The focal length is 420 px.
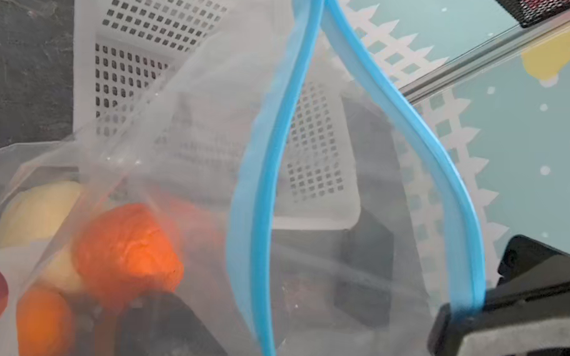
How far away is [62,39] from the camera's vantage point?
439 millimetres

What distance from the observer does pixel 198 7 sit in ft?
1.578

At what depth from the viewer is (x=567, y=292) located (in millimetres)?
143

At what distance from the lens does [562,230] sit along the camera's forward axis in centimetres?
69.8

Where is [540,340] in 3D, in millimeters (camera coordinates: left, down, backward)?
(-75, 44, -128)

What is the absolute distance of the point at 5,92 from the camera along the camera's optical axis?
1.266 feet

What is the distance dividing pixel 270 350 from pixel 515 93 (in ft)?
2.760

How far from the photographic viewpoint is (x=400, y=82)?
893mm

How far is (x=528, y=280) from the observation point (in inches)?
5.94

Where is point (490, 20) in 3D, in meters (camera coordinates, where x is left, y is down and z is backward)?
(-0.364, -0.264, -0.741)

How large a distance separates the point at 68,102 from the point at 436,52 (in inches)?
26.20

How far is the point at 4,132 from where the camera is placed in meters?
0.376

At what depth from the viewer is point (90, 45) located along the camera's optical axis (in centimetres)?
34.7

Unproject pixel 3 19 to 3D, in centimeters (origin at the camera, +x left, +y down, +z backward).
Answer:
(27.9, -14.8, -40.2)
